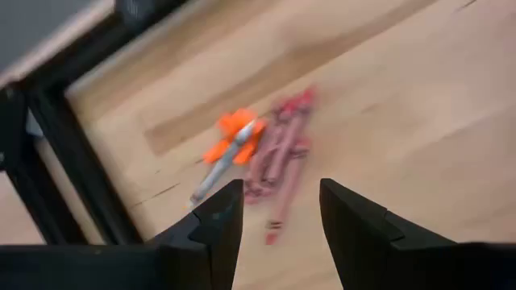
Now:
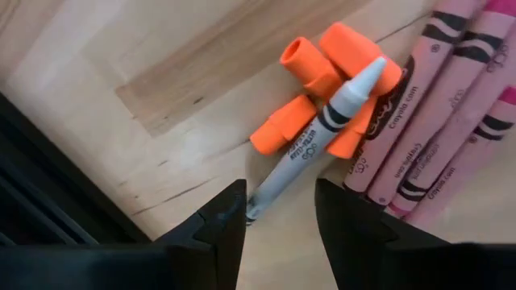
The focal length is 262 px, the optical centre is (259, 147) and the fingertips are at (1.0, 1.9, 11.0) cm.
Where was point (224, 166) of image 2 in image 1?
[189, 174]
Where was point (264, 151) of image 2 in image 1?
[208, 164]
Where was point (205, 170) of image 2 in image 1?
[179, 176]
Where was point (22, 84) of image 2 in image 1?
[98, 127]
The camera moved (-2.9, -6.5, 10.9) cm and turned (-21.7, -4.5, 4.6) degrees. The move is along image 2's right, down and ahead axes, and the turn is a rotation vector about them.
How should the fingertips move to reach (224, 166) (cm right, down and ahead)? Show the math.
Same point in image 1: (189, 174)
Lens distortion: small
Corrected for the turn = (189, 174) rotated by (21.7, 4.5, -4.6) degrees = (207, 78)
Parallax in y = 78 − 166 = -88 px
Pixels from centre = 78 − 147 = -69 px
Depth = (focal length × move down − pixels from centre × move ahead) ÷ parallax = (262 × (-6.5) − (-69) × 10.9) ÷ (-88) = (-1703 − (-752.1)) ÷ (-88) = -950.9 ÷ (-88) = 10.8 cm
Right of the camera = (x − centre x) × depth ÷ focal length = (224 − 259) × 10.8 ÷ 262 = -1.4 cm
Down from the camera = (y − centre y) × depth ÷ focal length = (166 − 147) × 10.8 ÷ 262 = 0.8 cm
From the fingertips = (right, down, depth) − fingertips = (-1.4, 0.8, 10.8) − (1.0, 1.9, 11.0) = (-2.4, -1.1, -0.2) cm
Between the fingers? maybe
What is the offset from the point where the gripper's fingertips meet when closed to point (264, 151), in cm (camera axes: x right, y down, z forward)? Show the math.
Same point in image 1: (208, 164)
Lens distortion: small
Corrected for the turn = (208, 164) rotated by (21.7, 4.5, -4.6) degrees = (225, 66)
Parallax in y = 66 − 151 = -85 px
Pixels from centre = 66 − 147 = -81 px
Depth = (focal length × move down − pixels from centre × move ahead) ÷ parallax = (262 × (-6.5) − (-81) × 10.9) ÷ (-85) = (-1703 − (-882.9)) ÷ (-85) = -820.1 ÷ (-85) = 9.6 cm
Right of the camera = (x − centre x) × depth ÷ focal length = (264 − 259) × 9.6 ÷ 262 = 0.2 cm
Down from the camera = (y − centre y) × depth ÷ focal length = (151 − 147) × 9.6 ÷ 262 = 0.1 cm
From the fingertips = (right, down, depth) − fingertips = (0.2, 0.1, 9.6) − (1.0, 1.9, 11.0) = (-0.8, -1.8, -1.4) cm
Between the fingers? no
